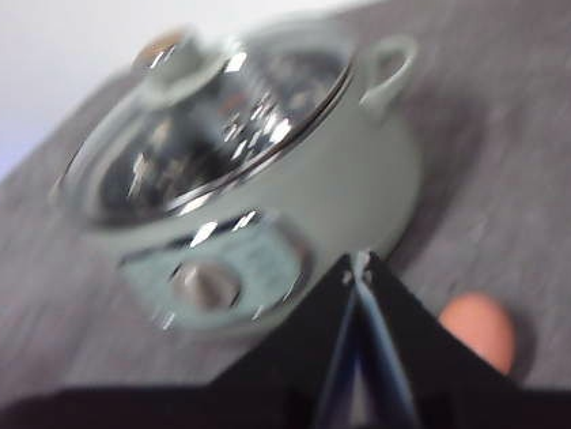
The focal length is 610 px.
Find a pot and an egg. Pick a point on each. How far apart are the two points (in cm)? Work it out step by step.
Pot: at (282, 195), depth: about 35.7 cm
Egg: at (483, 328), depth: about 32.9 cm
Difference across the image: about 13.1 cm
Depth difference = 35.7 - 32.9 = 2.8 cm
Total distance = sqrt(difference across the image^2 + depth difference^2) = sqrt(13.1^2 + 2.8^2) = 13.4 cm
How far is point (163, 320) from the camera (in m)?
0.397
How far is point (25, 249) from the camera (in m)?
0.708
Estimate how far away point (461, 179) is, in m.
0.481
